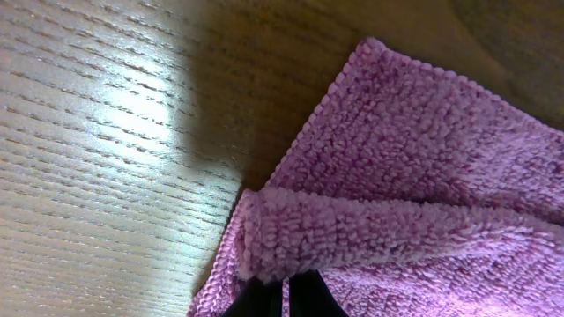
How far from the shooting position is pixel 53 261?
91mm

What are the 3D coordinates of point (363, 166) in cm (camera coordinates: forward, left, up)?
(7.8, -2.2, -0.2)

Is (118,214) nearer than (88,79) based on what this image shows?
No

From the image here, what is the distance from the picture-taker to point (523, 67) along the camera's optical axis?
71 mm

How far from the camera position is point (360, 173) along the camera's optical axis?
0.260 feet

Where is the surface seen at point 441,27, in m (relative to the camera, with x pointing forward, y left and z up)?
(0.064, -0.036, 0.030)

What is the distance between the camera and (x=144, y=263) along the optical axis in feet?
0.315

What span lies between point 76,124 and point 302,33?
58 mm

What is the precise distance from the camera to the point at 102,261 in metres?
0.093

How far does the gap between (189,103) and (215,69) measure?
1.1 cm

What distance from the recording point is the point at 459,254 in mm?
89

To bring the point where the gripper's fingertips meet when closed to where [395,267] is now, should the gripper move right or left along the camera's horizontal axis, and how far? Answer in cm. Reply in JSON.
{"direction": "right", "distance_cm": 3.8}

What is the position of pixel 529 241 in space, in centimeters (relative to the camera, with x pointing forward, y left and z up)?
(9.2, -7.9, -2.7)

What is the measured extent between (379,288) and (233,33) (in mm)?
96

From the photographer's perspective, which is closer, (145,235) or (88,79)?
(88,79)

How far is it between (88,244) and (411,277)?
0.107 metres

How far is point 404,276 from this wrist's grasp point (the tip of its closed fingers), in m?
0.043

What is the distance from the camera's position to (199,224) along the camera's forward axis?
0.292 feet

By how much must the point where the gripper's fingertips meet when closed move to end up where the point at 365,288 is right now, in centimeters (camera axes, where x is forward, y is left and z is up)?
(0.7, -3.0, -1.3)

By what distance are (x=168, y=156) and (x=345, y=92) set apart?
0.048m

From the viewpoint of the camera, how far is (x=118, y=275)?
9.8cm

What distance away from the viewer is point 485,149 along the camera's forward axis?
78mm

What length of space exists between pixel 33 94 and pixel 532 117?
0.125 metres

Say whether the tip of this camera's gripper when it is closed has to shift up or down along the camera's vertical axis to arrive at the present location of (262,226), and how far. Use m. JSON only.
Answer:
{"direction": "up", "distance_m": 0.017}
